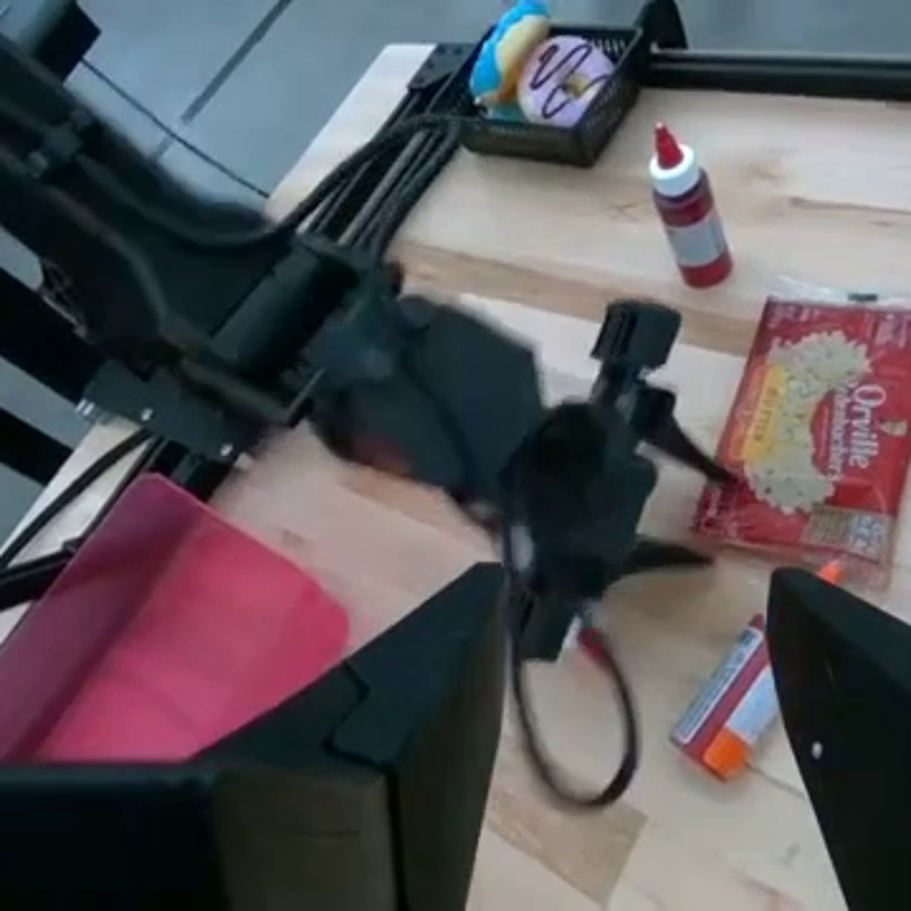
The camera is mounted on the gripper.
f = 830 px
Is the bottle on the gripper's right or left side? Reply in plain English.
Right for the bottle.
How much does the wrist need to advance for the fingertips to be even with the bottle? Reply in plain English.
About 41.4 cm.
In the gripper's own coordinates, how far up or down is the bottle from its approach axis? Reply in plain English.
Move 3.2 cm up.
